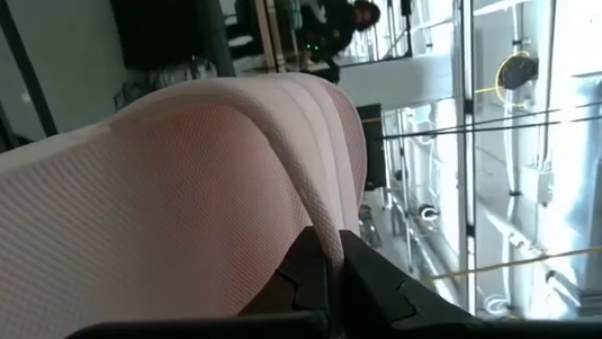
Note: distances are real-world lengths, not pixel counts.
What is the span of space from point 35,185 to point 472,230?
447.6 cm

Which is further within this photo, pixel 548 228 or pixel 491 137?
pixel 491 137

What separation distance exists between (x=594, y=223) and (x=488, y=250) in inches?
55.32

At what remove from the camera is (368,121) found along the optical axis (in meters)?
2.400

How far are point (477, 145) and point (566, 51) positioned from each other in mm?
1202

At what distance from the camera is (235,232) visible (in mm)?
144

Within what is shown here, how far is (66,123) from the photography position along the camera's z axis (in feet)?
5.268

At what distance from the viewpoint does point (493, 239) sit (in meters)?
3.961

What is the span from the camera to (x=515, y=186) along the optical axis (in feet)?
11.863

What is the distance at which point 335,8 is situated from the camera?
282.1 centimetres

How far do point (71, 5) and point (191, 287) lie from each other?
2.134 meters

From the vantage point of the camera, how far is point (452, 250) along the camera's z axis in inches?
176.84

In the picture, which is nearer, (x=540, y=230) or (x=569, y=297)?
(x=569, y=297)

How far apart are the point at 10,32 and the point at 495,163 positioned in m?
4.025

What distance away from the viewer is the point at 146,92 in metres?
2.392

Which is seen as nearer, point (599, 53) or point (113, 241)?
point (113, 241)

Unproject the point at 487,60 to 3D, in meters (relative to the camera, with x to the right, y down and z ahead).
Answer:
(1.860, -1.086, 3.643)

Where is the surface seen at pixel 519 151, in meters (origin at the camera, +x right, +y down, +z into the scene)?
(2.118, -0.174, 3.509)

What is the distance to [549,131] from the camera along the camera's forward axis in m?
3.148

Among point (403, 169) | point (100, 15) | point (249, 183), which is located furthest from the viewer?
point (403, 169)

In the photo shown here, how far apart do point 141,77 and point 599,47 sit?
323.1 cm

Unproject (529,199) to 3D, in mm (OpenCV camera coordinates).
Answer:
(2209, 294, 3475)

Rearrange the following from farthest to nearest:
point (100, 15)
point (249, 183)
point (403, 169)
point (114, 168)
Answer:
point (403, 169)
point (100, 15)
point (249, 183)
point (114, 168)
